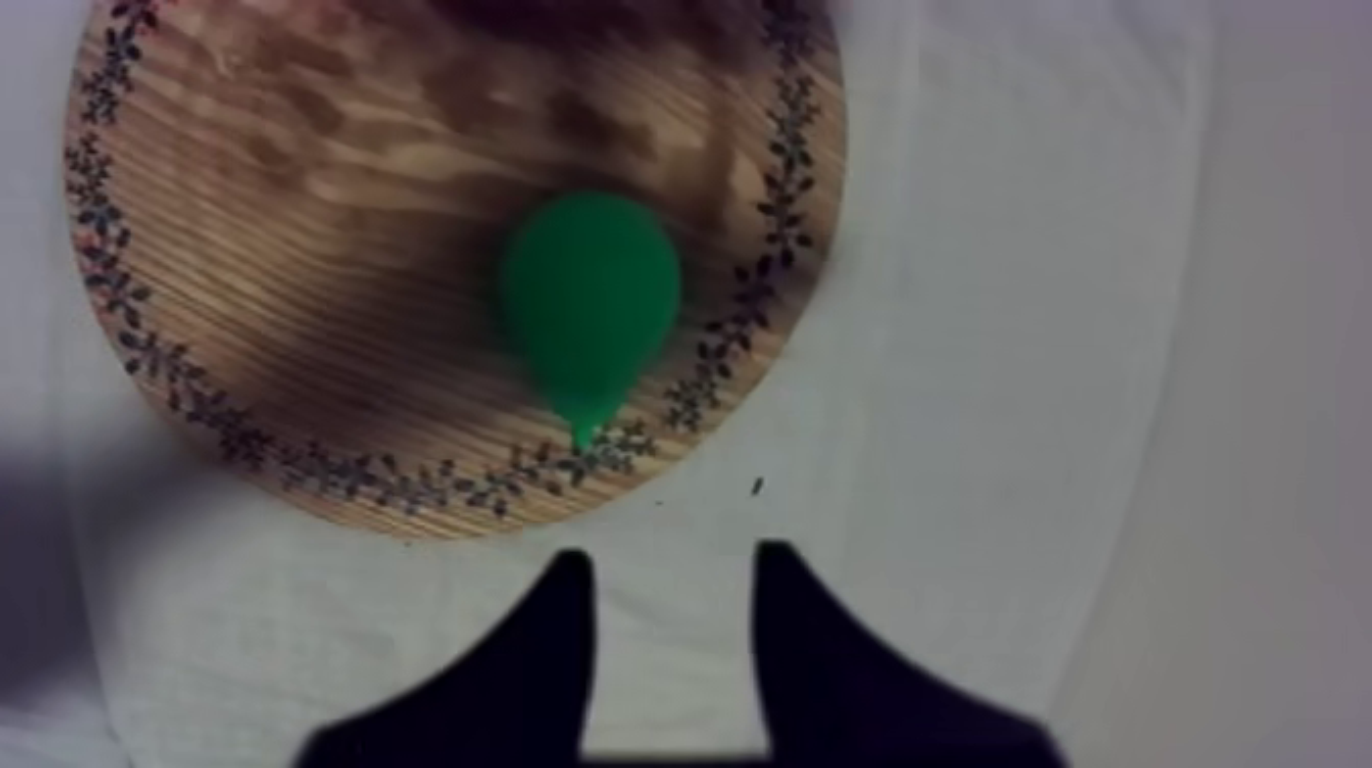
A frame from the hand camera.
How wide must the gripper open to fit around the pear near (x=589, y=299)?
61 mm
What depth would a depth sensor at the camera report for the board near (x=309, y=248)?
257 mm
